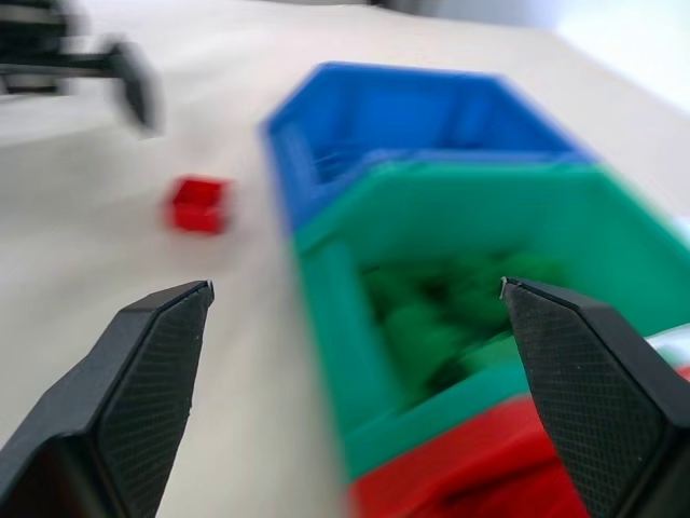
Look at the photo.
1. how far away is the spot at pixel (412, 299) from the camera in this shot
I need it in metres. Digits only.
0.22
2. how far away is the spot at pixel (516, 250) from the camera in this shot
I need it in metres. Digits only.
0.26
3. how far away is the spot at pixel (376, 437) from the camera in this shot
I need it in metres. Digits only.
0.15
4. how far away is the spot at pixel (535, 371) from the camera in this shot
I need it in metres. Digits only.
0.09
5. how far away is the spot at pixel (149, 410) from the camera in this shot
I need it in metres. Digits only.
0.07
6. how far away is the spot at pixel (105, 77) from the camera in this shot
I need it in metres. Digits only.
0.27
